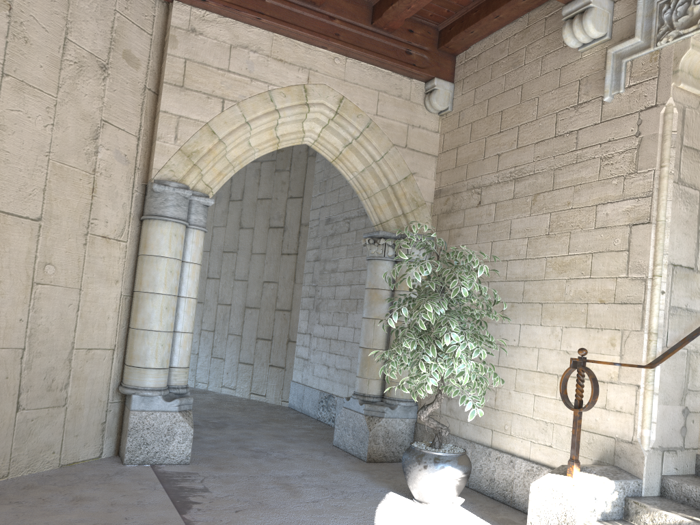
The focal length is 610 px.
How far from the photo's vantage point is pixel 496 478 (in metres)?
3.75

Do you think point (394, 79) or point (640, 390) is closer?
point (640, 390)

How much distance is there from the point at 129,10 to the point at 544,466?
3666 millimetres

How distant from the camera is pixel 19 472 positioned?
10.6 ft

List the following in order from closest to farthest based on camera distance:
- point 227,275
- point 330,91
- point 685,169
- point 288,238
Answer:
1. point 685,169
2. point 330,91
3. point 288,238
4. point 227,275

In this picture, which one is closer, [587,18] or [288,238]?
[587,18]

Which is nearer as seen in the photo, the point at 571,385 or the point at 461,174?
the point at 571,385

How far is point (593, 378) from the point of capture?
9.22 ft

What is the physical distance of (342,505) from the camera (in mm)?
3297

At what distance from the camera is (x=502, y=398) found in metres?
3.82

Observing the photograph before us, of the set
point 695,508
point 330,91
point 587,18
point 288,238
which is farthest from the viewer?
point 288,238

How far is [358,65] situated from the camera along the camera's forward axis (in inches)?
176

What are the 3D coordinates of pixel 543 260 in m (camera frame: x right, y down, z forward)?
(1.16, -0.18, 3.64)

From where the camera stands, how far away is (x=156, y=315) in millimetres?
3756

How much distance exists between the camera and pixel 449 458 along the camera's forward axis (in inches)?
134

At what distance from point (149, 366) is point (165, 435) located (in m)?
0.45

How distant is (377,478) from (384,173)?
2215 mm

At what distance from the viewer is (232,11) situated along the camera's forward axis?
13.0ft

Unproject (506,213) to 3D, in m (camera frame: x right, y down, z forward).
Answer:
(1.03, -0.51, 3.99)

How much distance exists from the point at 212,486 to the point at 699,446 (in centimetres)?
258

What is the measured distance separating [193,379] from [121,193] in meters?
4.49

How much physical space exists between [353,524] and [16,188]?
240 cm

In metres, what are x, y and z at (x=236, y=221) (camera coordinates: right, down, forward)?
(-1.45, -0.88, 7.72)
